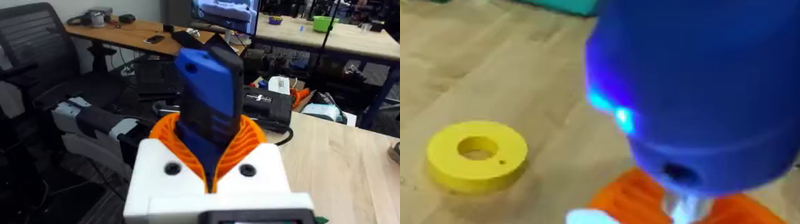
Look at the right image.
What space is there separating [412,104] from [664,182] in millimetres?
458

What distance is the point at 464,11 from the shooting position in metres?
0.754

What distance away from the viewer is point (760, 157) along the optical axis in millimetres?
94

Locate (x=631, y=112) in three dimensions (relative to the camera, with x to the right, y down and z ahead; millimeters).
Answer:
(6, 0, 95)

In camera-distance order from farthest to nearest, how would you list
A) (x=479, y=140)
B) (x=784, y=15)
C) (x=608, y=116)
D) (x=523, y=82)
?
(x=523, y=82), (x=608, y=116), (x=479, y=140), (x=784, y=15)

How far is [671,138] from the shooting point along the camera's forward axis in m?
0.093

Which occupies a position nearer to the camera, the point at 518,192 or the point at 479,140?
the point at 518,192

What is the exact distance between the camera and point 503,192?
418mm

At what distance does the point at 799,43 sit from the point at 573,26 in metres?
0.676

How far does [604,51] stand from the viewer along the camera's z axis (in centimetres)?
9.1

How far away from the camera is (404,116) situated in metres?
0.498

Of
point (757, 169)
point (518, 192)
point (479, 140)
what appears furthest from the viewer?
point (479, 140)

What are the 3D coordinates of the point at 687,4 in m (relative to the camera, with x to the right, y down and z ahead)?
(0.013, -0.016, 0.078)

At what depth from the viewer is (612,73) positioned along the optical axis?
0.091 meters

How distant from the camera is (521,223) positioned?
39.1 centimetres

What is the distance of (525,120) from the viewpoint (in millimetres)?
516

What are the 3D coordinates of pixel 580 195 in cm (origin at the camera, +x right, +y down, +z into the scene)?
(-1.7, 7.2, 42.8)

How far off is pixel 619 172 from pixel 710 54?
389 millimetres

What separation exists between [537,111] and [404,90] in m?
0.151

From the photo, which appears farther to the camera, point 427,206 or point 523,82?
point 523,82

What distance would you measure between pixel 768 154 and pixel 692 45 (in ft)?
0.090

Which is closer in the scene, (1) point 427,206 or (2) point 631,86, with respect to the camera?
(2) point 631,86
